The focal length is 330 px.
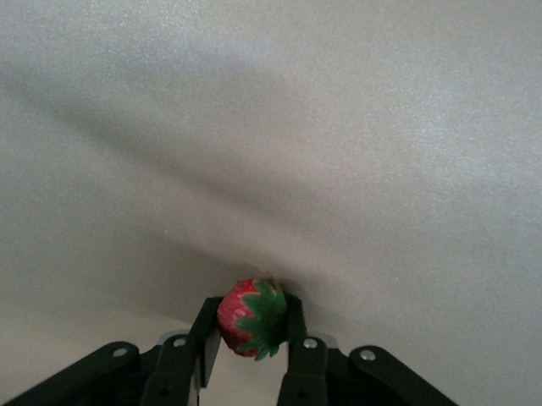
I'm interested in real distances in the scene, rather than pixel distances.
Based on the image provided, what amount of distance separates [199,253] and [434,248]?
103 mm

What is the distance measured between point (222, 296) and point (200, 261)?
0.79 inches

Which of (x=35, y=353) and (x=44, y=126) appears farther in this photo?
(x=35, y=353)

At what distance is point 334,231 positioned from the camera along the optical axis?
14.2 centimetres

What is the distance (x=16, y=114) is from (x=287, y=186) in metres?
0.117

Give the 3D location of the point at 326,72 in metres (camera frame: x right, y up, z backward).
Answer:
(0.020, 0.051, -0.125)

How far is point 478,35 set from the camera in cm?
11.8

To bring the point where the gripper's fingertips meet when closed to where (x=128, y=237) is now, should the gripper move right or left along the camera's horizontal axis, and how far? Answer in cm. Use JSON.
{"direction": "left", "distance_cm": 5.5}

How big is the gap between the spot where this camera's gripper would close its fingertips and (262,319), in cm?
3.4

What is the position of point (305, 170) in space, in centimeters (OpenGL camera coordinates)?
(1.3, 1.5, -13.5)

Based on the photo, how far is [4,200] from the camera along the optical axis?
146mm

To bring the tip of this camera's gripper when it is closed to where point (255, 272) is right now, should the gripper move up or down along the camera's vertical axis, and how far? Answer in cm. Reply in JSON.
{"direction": "up", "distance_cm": 3.2}

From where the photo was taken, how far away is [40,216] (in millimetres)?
148

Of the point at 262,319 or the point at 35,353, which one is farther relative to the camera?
the point at 35,353

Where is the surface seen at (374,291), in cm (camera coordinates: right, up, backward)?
(4.6, -3.8, -14.8)

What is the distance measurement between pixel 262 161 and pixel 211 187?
0.025m

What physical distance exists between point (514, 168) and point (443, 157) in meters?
0.029

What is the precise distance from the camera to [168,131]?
0.441ft

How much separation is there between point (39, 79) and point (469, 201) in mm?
183

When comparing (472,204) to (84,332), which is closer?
(472,204)

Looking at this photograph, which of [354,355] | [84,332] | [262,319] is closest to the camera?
[354,355]

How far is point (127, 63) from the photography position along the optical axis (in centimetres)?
12.8

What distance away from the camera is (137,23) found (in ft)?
0.407

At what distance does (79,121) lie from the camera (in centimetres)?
13.5

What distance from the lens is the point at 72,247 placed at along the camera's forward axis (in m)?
0.151

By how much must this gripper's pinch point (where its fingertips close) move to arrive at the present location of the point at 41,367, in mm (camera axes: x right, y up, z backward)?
(-111, -22, -6)

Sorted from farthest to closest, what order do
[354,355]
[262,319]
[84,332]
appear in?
[84,332]
[262,319]
[354,355]
